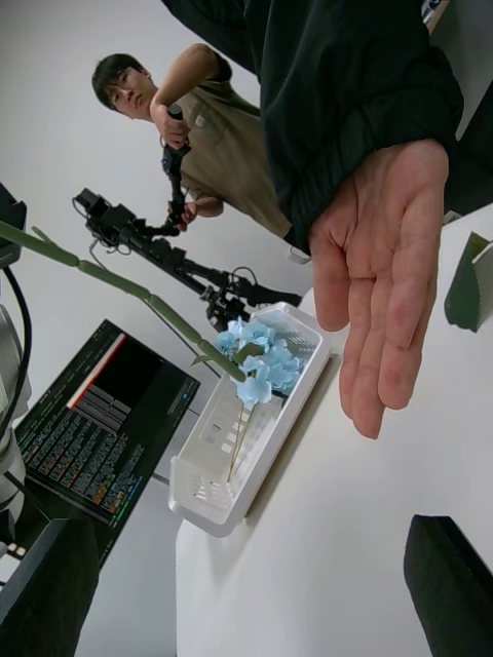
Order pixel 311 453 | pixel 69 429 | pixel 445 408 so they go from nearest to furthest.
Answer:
pixel 445 408 < pixel 311 453 < pixel 69 429

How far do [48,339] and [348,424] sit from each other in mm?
2085

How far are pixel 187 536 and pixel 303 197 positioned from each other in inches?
34.55

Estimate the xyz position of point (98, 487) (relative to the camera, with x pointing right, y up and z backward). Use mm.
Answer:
(-658, -723, -1843)

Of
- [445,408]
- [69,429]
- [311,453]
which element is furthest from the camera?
[69,429]

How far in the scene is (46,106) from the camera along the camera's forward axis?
2.11 meters

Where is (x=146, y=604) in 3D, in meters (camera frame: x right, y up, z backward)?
(-0.544, -1.573, -2.288)

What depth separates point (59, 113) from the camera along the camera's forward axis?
212.6 cm

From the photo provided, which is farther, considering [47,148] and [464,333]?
[47,148]

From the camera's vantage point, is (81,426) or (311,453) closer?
(311,453)

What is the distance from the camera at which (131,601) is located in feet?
7.46

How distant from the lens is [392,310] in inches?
7.31

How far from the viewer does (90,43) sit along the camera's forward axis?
2120 mm

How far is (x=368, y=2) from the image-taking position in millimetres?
179

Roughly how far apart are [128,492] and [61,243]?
134.5cm

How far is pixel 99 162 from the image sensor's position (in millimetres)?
2178

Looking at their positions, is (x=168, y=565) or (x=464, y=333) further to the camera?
(x=168, y=565)

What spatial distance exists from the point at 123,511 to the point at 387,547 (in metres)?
1.78

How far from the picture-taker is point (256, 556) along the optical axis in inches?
20.98

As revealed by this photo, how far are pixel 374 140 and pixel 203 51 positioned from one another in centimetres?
116.4

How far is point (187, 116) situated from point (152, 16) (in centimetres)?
122.1

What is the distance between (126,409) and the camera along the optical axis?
2049mm

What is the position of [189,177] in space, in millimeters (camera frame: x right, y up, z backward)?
(-207, 612, -1611)
